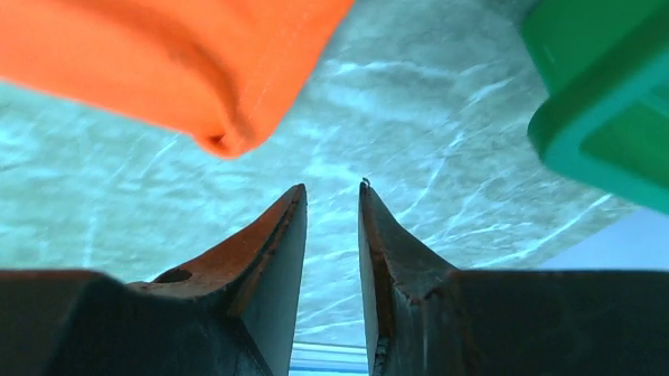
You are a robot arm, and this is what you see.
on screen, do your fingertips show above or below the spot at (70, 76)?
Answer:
below
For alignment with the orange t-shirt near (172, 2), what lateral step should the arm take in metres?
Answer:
left 0.054 metres
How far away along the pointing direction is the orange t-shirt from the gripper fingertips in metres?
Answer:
approximately 0.049 metres
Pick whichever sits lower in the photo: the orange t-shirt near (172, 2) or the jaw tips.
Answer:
the jaw tips
